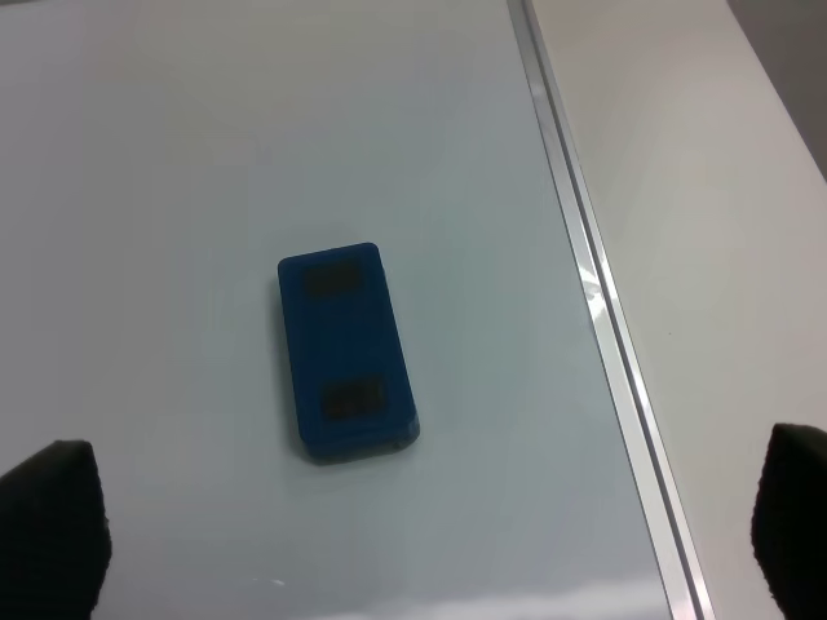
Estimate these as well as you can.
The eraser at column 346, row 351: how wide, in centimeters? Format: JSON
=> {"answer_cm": 5.6}
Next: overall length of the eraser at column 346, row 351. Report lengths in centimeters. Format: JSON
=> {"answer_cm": 11.3}
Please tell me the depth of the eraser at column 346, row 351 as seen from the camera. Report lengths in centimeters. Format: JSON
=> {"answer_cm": 38.5}
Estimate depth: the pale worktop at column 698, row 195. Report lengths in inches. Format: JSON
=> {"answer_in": 18.2}
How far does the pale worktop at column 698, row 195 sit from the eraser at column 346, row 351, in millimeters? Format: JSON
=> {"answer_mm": 234}
